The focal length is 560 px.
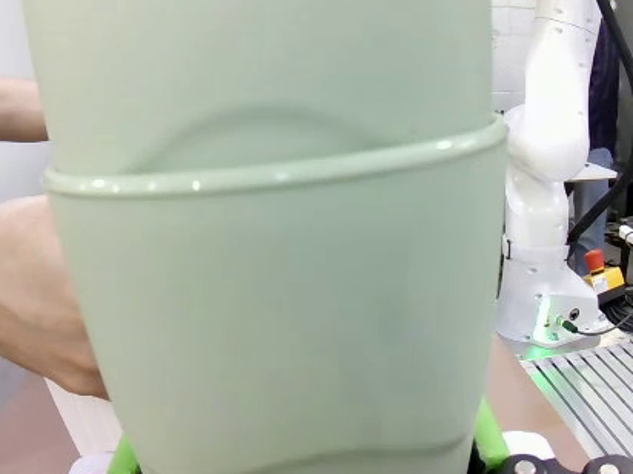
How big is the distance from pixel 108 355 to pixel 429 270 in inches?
1.90

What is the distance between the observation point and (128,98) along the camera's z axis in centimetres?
6.1

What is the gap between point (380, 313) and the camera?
7.1 cm

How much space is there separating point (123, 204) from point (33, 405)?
0.61m

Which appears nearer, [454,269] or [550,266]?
[454,269]

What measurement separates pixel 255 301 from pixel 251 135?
20mm

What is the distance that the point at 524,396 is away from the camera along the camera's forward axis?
0.55 metres

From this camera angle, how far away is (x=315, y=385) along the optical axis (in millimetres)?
72

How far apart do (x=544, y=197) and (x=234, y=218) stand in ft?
2.90

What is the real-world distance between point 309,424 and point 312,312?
0.02 meters

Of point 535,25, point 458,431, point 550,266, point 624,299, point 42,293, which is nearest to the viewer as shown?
point 458,431

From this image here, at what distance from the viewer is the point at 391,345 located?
0.07 m

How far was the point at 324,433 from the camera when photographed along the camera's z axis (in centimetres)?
7.6

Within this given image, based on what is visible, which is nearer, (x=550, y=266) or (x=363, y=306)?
(x=363, y=306)

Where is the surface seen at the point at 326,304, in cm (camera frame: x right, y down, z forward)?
(0.1, 0.8, 6.8)

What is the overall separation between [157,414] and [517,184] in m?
0.89

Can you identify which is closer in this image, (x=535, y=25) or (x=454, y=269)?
(x=454, y=269)

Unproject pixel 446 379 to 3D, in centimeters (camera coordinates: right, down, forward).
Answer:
(2.0, 2.2, 8.1)

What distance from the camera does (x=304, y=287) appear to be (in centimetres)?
6.7

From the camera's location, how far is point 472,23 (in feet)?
0.22

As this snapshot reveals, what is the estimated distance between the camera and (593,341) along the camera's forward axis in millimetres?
887

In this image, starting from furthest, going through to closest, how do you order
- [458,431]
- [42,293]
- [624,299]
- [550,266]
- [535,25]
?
[624,299]
[550,266]
[535,25]
[42,293]
[458,431]

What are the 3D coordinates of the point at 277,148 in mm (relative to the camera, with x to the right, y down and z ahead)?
(-4, -10, 62)
